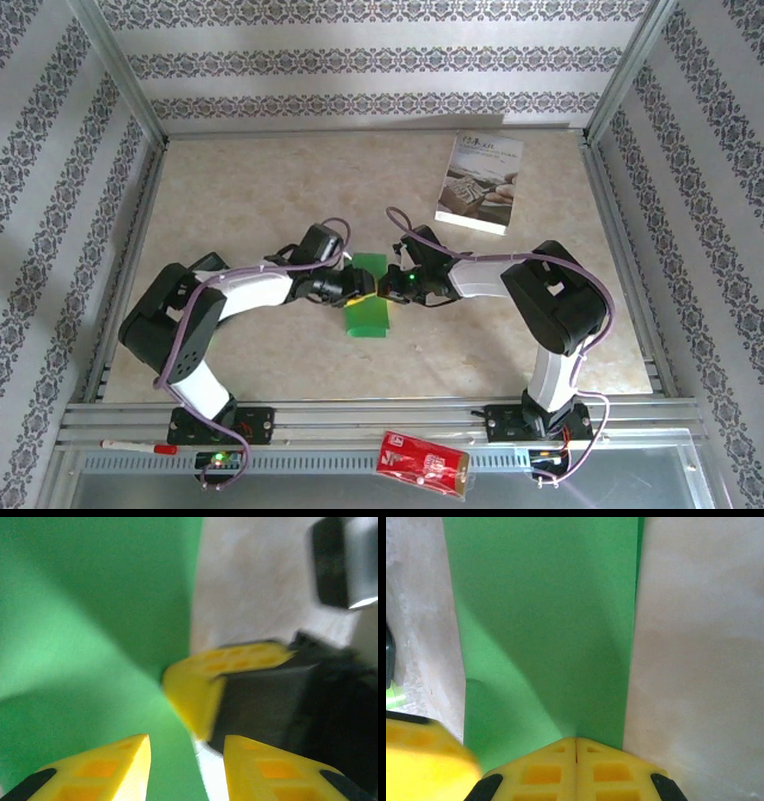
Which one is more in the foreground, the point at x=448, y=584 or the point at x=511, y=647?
The point at x=511, y=647.

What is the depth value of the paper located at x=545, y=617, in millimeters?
86 millimetres.

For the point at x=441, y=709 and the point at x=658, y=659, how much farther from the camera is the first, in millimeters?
142 millimetres.

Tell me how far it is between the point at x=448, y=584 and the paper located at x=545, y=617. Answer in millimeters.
89 millimetres.

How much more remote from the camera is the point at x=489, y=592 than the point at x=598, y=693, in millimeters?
28 millimetres.

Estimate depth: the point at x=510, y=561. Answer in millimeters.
92 millimetres.

